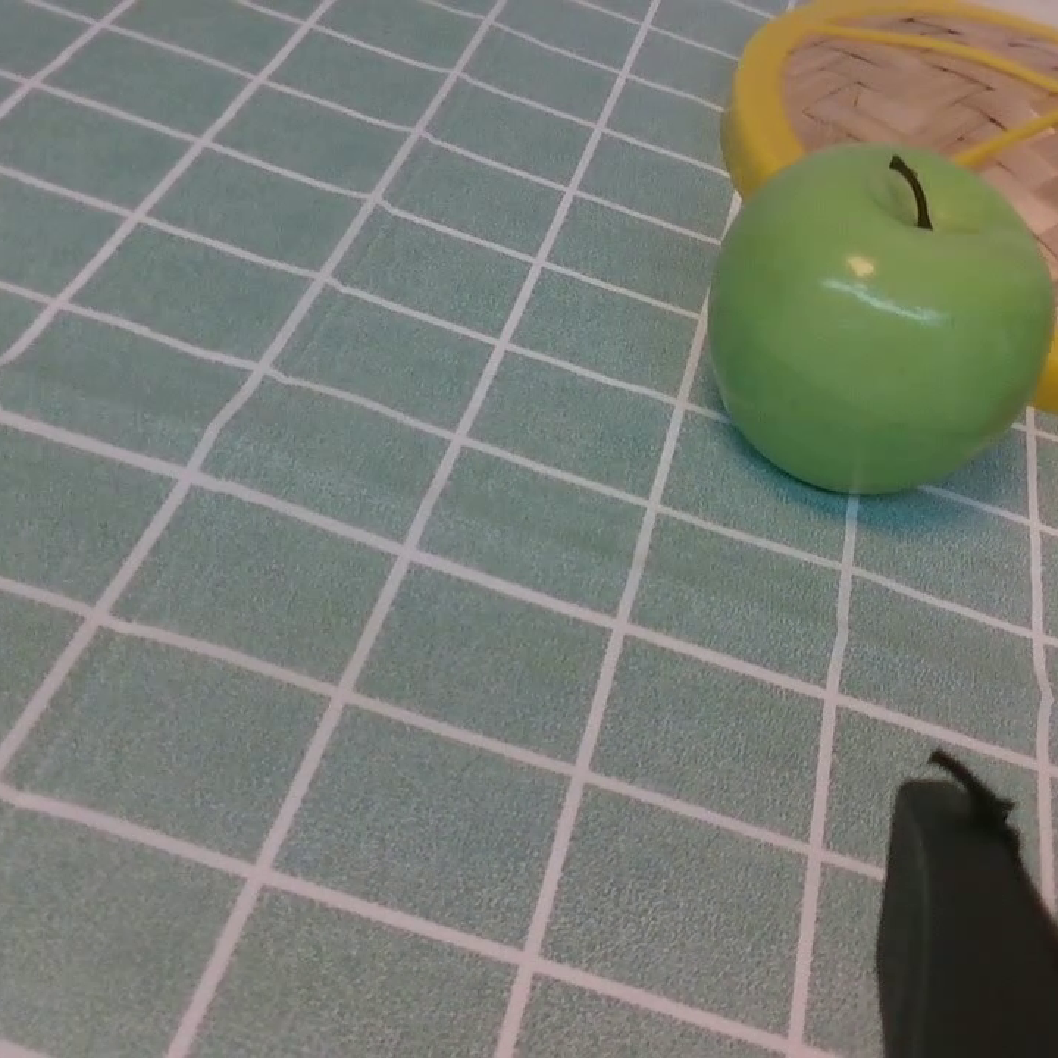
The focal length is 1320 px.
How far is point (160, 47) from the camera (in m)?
0.387
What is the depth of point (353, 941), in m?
0.221
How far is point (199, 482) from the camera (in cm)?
27.9
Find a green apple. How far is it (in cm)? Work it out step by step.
Location: (882, 288)
Edges: (881, 144), (881, 492)
Apparent size = 492 − 144 = 348 px
Real size ≈ 8.0 cm
Depth = focal length × real size ÷ apparent size = 1320 × 8.0 ÷ 348 = 30.3 cm
